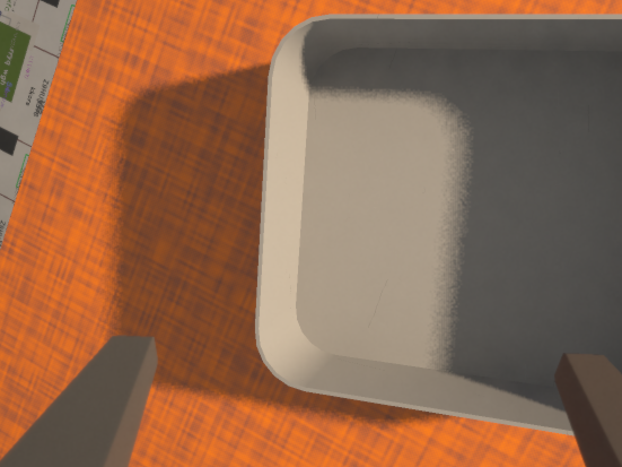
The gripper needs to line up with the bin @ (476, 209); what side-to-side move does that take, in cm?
Right: 7.7 cm.
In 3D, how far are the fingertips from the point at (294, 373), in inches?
8.5 in.
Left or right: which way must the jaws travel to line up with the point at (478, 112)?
Right.
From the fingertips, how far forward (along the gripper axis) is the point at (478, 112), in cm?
23.4 cm.
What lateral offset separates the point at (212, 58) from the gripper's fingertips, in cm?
Left: 7.7 cm.
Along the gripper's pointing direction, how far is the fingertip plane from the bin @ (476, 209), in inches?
8.2 in.
